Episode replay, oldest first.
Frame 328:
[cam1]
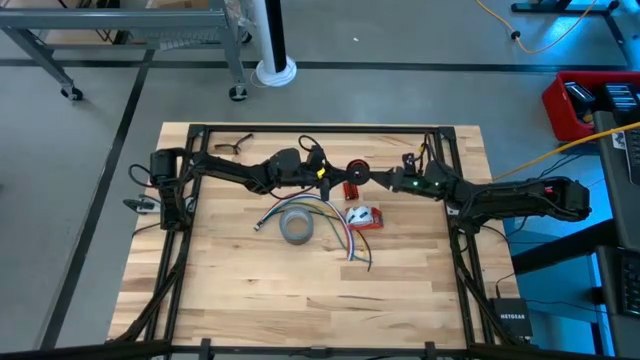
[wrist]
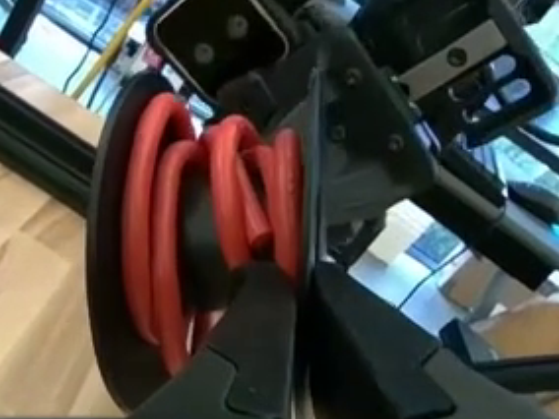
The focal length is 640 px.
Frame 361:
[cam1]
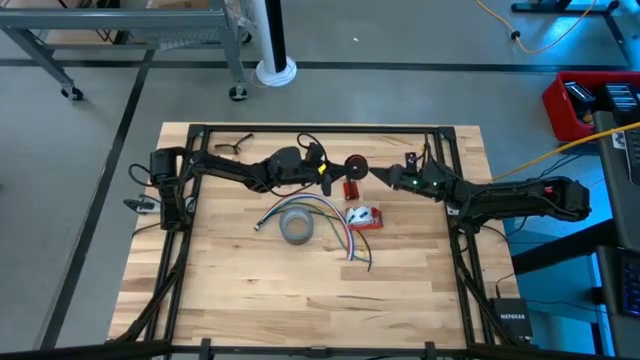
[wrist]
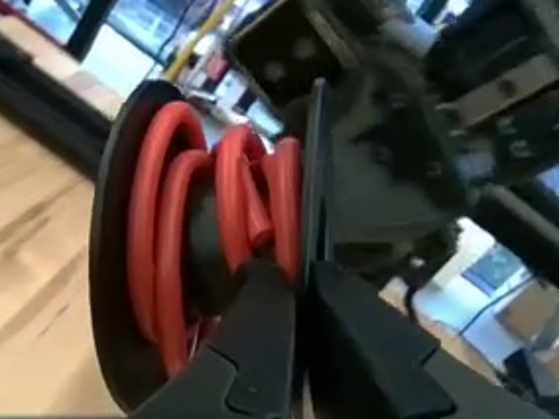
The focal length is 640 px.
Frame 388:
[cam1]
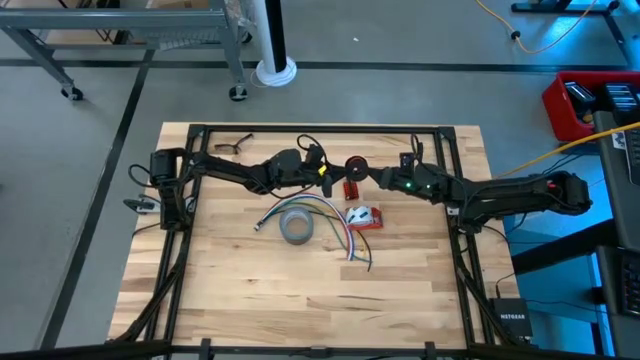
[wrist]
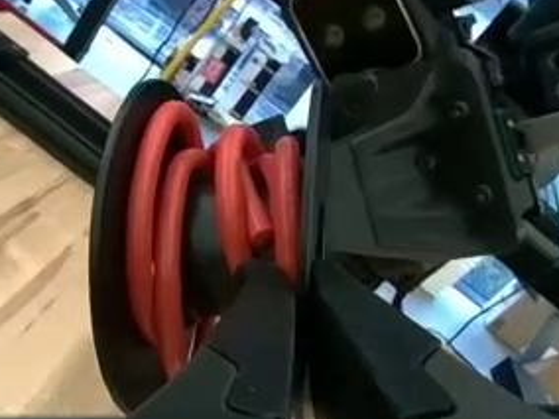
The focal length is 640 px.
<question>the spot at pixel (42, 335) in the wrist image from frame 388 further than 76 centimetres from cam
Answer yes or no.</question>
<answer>No.</answer>
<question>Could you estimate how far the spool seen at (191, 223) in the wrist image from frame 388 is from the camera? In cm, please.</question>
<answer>11.6</answer>
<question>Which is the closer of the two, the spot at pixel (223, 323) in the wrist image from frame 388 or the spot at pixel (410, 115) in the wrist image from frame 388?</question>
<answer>spot at pixel (223, 323) in the wrist image from frame 388</answer>
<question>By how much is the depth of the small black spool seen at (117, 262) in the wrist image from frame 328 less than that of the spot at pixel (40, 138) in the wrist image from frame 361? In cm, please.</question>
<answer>36.5</answer>
